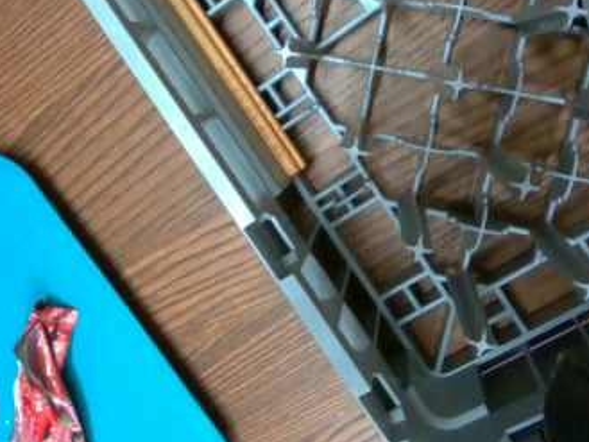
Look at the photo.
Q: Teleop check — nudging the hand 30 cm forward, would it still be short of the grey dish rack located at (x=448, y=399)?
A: No.
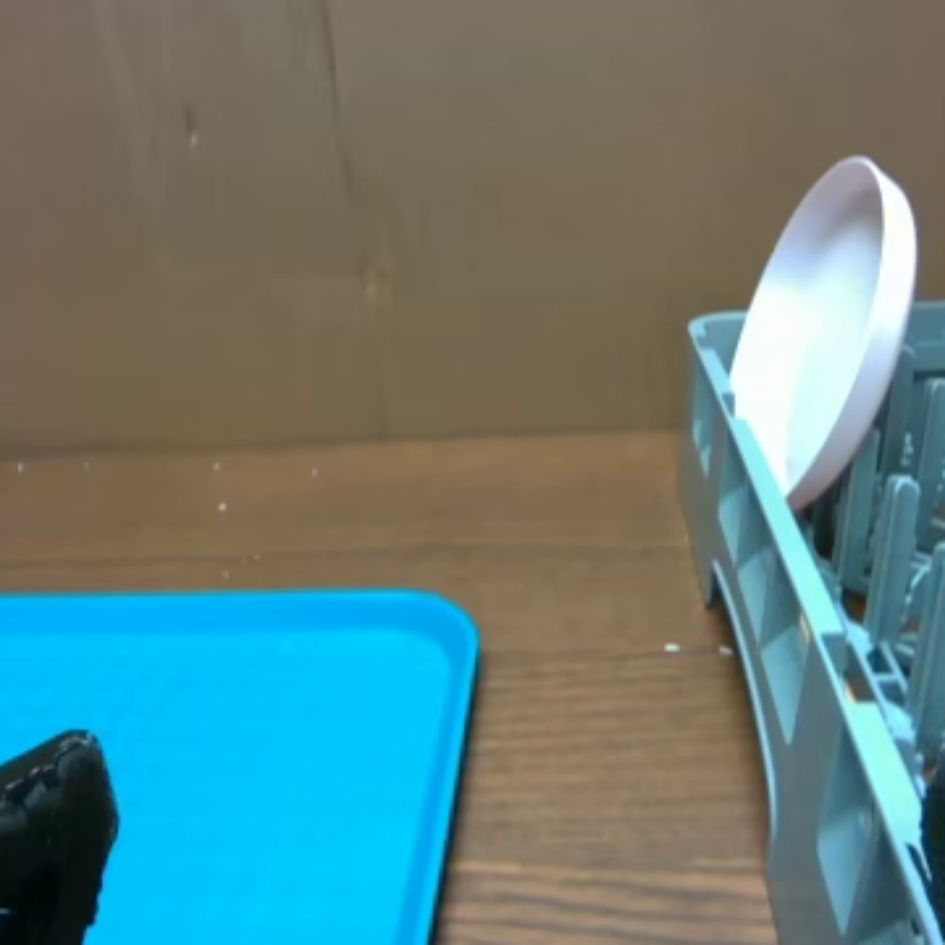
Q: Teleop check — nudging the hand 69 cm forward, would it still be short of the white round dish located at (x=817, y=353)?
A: No.
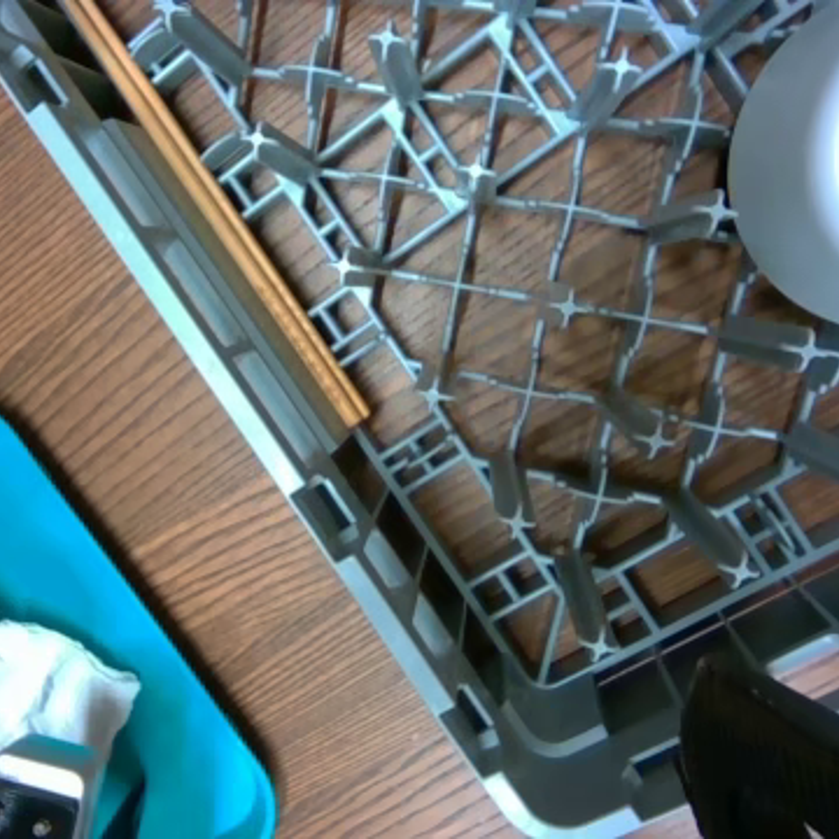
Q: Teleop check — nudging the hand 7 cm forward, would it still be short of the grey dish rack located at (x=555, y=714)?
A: Yes.
